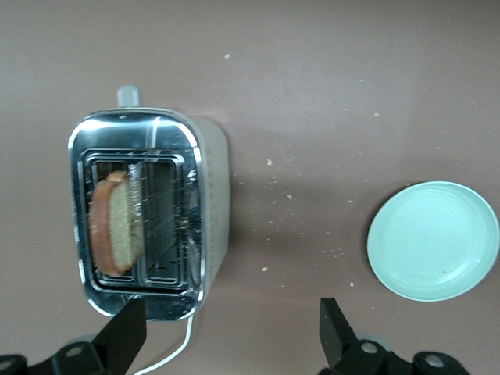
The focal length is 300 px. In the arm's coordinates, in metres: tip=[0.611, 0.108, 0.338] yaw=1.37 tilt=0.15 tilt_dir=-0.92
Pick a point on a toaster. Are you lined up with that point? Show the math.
Toaster: at (173, 152)
Spot straight below the gripper: (267, 186)
Gap right in the image ~ -0.088 m
Gap up in the image ~ 0.071 m
Image right, in the arm's axes = (cos(yaw), sin(yaw)) = (cos(1.37), sin(1.37)) = (0.199, 0.980)
Image up, in the arm's axes = (-sin(yaw), cos(yaw)) = (-0.980, 0.199)
Move = gap right * image right + gap up * image up = -0.088 * (0.199, 0.980) + 0.071 * (-0.980, 0.199) = (-0.087, -0.072) m
New position = tip + move = (0.611, 0.108) + (-0.087, -0.072) = (0.524, 0.036) m
Length of the move = sqrt((-0.087)**2 + (-0.072)**2) = 0.113 m
Lined up (within 0.02 m)? 0.113 >= 0.02, so no
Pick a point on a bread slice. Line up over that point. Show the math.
Bread slice: at (117, 245)
Spot straight below the gripper: (267, 186)
Gap right in the image ~ -0.142 m
Gap up in the image ~ -0.020 m
Image right, in the arm's axes = (cos(yaw), sin(yaw)) = (cos(1.37), sin(1.37)) = (0.199, 0.980)
Image up, in the arm's axes = (-sin(yaw), cos(yaw)) = (-0.980, 0.199)
Move = gap right * image right + gap up * image up = -0.142 * (0.199, 0.980) + (-0.020) * (-0.980, 0.199) = (-0.009, -0.143) m
New position = tip + move = (0.611, 0.108) + (-0.009, -0.143) = (0.602, -0.035) m
Length of the move = sqrt((-0.009)**2 + (-0.143)**2) = 0.143 m
Lined up to begin with (within 0.02 m)? 0.143 >= 0.02, so no
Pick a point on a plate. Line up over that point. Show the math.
Plate: at (433, 236)
Spot straight below the gripper: (267, 186)
Gap right in the image ~ 0.269 m
Gap up in the image ~ -0.082 m
Image right, in the arm's axes = (cos(yaw), sin(yaw)) = (cos(1.37), sin(1.37)) = (0.199, 0.980)
Image up, in the arm's axes = (-sin(yaw), cos(yaw)) = (-0.980, 0.199)
Move = gap right * image right + gap up * image up = 0.269 * (0.199, 0.980) + (-0.082) * (-0.980, 0.199) = (0.134, 0.247) m
New position = tip + move = (0.611, 0.108) + (0.134, 0.247) = (0.745, 0.355) m
Length of the move = sqrt(0.134**2 + 0.247**2) = 0.281 m
Lined up to begin with (within 0.02 m)? 0.281 >= 0.02, so no
